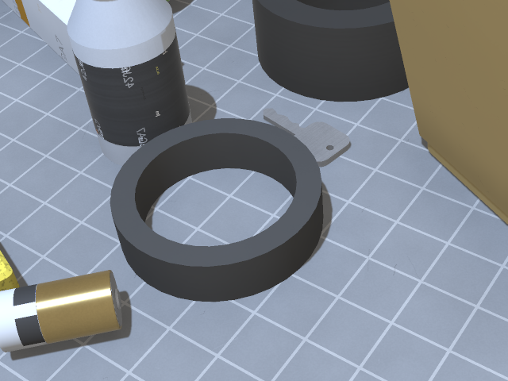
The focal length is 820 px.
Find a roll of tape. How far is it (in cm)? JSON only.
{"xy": [228, 262], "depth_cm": 35.0}
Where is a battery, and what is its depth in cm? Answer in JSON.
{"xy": [59, 310], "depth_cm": 34.1}
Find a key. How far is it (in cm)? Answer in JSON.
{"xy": [313, 136], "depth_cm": 43.5}
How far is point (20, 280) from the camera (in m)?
0.386
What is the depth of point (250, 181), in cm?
42.0
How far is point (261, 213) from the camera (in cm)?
40.3
